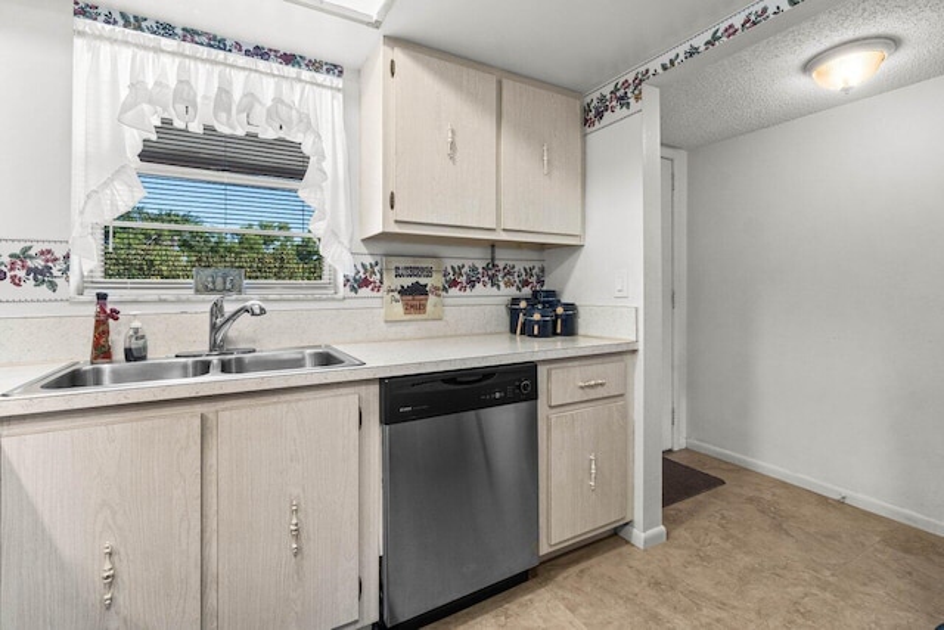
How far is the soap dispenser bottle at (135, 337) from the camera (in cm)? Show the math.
Opposite edges: (135, 317), (135, 362)
Real size ≈ 15.8 cm
Apparent size = 362 - 317 = 45 px
Focal length ≈ 440 px
Depth = focal length · real size / apparent size = 440 · 15.8 / 45 = 154.5 cm
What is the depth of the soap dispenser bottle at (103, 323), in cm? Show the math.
Opposite edges: (106, 293), (100, 363)
Real size ≈ 24.8 cm
Apparent size = √((106 - 100)² + (363 - 293)²) = 70 px
Depth = focal length · real size / apparent size = 440 · 24.8 / 70 = 155.9 cm
